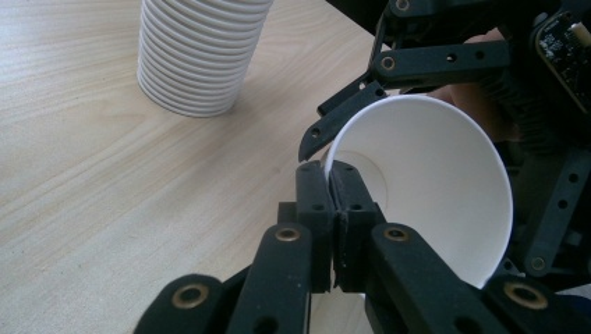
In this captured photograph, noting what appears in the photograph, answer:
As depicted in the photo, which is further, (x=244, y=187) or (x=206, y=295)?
(x=244, y=187)

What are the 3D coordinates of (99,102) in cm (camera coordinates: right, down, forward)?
(-12.3, -4.1, 18.8)

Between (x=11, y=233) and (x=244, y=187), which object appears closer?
(x=11, y=233)

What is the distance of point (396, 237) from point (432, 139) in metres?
0.053

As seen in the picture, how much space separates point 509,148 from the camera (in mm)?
132

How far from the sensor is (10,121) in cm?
15.7

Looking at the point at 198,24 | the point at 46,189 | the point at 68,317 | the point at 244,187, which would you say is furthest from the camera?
the point at 244,187

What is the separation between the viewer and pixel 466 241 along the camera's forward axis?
3.93 inches

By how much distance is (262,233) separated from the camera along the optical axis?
180mm

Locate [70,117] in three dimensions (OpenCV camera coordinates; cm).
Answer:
(-13.0, -2.9, 17.3)

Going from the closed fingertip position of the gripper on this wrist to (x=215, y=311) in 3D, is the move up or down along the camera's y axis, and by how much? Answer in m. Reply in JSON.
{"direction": "down", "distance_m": 0.018}

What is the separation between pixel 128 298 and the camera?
132mm

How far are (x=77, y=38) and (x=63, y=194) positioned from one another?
5.22 inches

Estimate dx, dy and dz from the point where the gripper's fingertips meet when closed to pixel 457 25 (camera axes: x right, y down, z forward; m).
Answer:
(0.054, -0.063, 0.003)

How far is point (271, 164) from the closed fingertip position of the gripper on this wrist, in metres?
0.109

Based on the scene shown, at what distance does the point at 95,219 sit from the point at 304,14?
39.3cm

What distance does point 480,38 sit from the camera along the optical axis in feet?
0.405

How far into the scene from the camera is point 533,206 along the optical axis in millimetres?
111

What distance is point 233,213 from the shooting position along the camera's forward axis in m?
0.181

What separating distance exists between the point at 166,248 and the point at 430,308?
13.6 cm

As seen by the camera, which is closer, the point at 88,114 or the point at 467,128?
the point at 467,128

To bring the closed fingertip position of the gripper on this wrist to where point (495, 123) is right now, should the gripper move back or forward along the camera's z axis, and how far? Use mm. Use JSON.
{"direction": "forward", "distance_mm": 19}

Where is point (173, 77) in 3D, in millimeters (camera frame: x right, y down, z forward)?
(-78, -57, 192)

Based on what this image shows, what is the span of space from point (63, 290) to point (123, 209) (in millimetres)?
43

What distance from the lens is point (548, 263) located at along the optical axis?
10.8 cm

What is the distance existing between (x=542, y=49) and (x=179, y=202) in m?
0.176

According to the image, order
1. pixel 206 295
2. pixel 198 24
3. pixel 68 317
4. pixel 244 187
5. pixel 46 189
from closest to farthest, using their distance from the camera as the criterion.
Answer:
pixel 206 295 < pixel 68 317 < pixel 46 189 < pixel 198 24 < pixel 244 187
